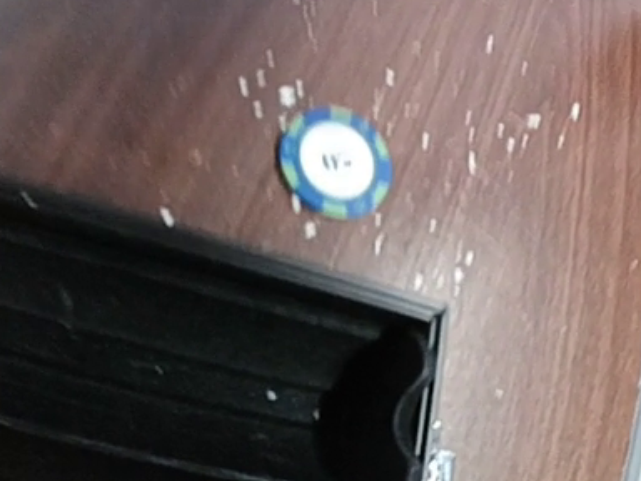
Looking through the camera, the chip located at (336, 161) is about 18.6 cm away.
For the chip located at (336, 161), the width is 4.1 cm.
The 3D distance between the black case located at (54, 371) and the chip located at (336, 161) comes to 11.1 cm.
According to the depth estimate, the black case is 13.0 cm from the camera.
